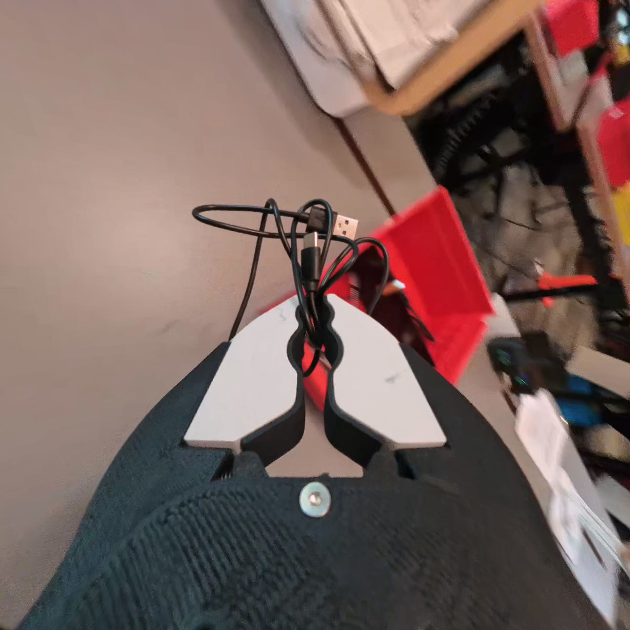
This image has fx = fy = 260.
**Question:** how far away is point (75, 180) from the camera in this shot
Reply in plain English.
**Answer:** Close to 23 centimeters.

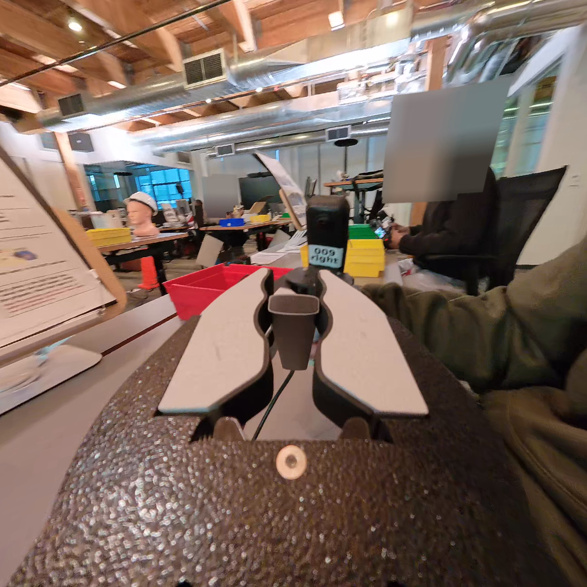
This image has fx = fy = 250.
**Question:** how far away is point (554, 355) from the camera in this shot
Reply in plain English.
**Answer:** Close to 29 centimeters.

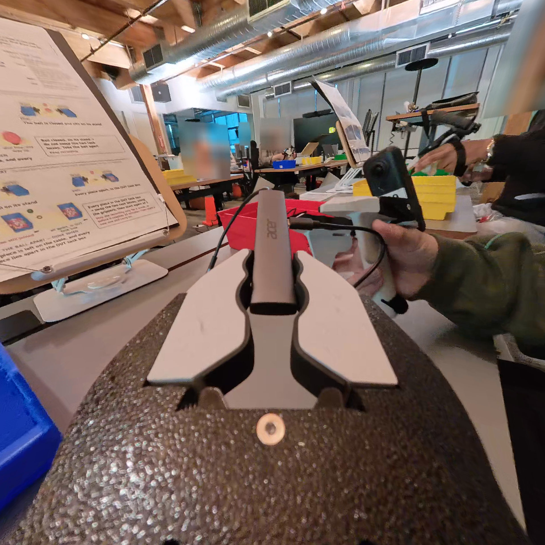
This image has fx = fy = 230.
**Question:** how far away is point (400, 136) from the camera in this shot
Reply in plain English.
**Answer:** Close to 437 centimeters.

